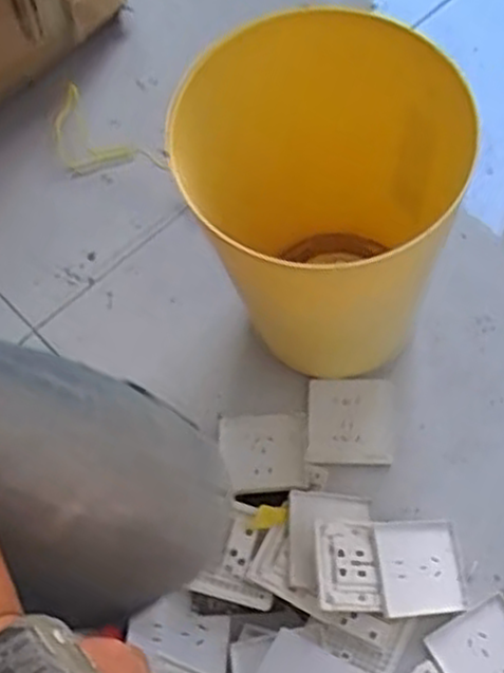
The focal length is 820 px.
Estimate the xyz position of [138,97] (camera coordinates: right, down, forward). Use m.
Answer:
(-0.126, -0.272, 1.005)

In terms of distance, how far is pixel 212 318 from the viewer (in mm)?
872

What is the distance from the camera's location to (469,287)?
2.786 feet

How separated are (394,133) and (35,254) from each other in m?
0.42

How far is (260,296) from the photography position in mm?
878

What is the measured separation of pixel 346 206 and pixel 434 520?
320 mm

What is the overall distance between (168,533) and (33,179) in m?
0.58

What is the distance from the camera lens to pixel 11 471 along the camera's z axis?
46.9cm

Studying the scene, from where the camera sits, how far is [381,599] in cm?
69.2

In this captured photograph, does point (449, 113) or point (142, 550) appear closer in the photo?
point (142, 550)

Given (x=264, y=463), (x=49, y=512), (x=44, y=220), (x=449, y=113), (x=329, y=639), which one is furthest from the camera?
(x=44, y=220)

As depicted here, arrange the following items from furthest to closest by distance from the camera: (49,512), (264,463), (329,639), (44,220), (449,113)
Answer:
(44,220)
(264,463)
(329,639)
(449,113)
(49,512)

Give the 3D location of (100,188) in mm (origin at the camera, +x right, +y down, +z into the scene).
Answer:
(-161, -158, 944)

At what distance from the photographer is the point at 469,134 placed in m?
0.65

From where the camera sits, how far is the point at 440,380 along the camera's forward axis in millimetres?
814

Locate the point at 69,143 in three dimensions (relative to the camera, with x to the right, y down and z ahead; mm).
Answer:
(-197, -209, 961)

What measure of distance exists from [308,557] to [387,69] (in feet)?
1.36

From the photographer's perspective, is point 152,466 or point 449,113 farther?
point 449,113

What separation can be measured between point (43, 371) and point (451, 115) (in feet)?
1.18

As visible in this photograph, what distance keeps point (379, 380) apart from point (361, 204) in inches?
6.85

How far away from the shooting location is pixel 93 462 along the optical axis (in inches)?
18.33

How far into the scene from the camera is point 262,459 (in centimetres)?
79.1

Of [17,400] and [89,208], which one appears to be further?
[89,208]
